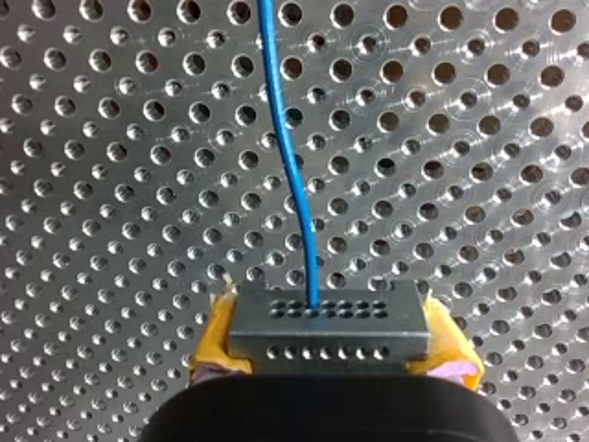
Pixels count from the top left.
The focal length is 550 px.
I'd like the distance from the camera to pixel (223, 334). Give it in centimeters. Number only.
Answer: 12.2
Taking depth into account, what's the distance between pixel (172, 302) and pixel (107, 161), in centimeters? Number only.
Answer: 8.0
What's the camera depth reading for pixel (293, 383), in centimeters? Number only.
Answer: 8.1
Which is more close to camera, pixel (172, 302) or pixel (450, 188)?
Answer: pixel (450, 188)
Range to pixel (385, 76), in centimeters? Number only.
Answer: 22.2
the depth at pixel (107, 161), in centimeters? Number only.
Answer: 25.8
Is it more than 30 cm from the camera to pixel (518, 41)?
Answer: no
what is distance between pixel (223, 334) and pixel (518, 41)
Give it in centimeters. Number only.
Answer: 15.9
